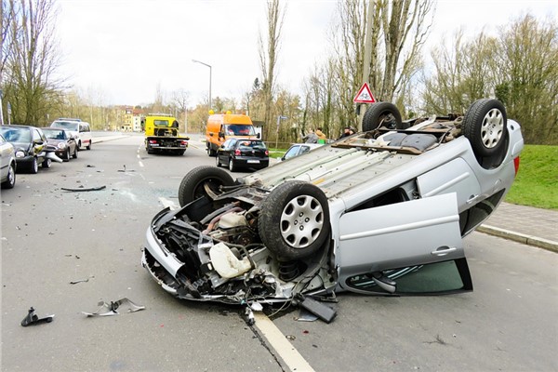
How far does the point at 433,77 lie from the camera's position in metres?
29.6

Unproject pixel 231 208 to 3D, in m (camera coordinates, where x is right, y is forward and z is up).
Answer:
(-0.54, 4.44, -0.26)

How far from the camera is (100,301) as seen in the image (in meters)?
3.67

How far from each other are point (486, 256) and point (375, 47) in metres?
11.5

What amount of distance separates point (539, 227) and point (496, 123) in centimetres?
409

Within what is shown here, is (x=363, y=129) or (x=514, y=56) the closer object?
(x=363, y=129)

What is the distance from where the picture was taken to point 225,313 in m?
3.52

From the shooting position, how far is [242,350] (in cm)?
295

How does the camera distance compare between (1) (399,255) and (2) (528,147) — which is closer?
(1) (399,255)

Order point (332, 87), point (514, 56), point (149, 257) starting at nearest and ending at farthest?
point (149, 257) → point (514, 56) → point (332, 87)

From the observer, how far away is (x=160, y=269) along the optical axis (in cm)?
402

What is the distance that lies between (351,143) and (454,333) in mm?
2816

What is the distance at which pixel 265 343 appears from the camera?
3.04 m

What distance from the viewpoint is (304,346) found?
9.94ft

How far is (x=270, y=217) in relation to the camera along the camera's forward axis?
3.41 metres

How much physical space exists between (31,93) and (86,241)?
2612 cm

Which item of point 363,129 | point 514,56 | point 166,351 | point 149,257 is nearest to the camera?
point 166,351

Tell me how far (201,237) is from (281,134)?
105ft

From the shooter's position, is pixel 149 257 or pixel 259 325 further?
pixel 149 257

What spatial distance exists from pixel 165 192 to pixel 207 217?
250 inches

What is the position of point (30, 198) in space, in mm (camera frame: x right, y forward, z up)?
(-5455, 8688, -275)

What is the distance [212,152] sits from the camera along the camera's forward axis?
2622cm

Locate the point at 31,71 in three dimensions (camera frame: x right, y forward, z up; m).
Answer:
(-16.60, 26.53, 7.69)
